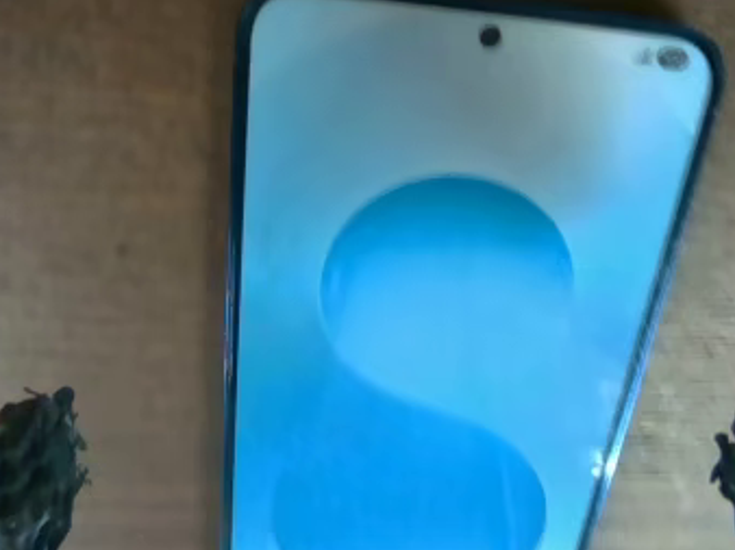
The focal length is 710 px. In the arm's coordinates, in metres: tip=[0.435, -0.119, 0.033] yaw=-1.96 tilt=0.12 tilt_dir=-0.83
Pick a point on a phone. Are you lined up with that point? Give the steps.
Phone: pixel (470, 131)
Where the gripper would land: (402, 323)
Error right in the picture ≈ 0.011 m
Error up in the picture ≈ 0.036 m
Picture right, in the arm's axes = (cos(yaw), sin(yaw)) = (cos(-1.96), sin(-1.96)) = (-0.379, -0.925)
Picture up, in the arm's axes = (-sin(yaw), cos(yaw)) = (0.925, -0.379)
Move = error right × picture right + error up × picture up = 0.011 × (-0.379, -0.925) + 0.036 × (0.925, -0.379) = (0.029, -0.024) m
New position = tip + move = (0.435, -0.119) + (0.029, -0.024) = (0.464, -0.143) m
Length of the move = √(0.029² + (-0.024)²) = 0.038 m
Lined up (within 0.02 m)? 0.038 ≥ 0.02, so no
